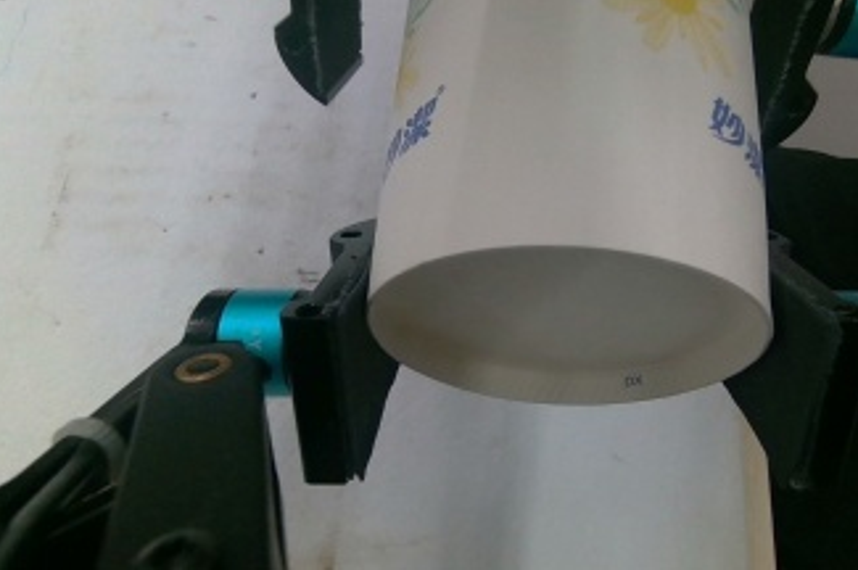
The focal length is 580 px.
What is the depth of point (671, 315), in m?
0.07
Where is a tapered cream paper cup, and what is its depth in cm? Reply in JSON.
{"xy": [568, 286], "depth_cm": 6.8}
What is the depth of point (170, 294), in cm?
21.0
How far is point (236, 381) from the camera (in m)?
0.07
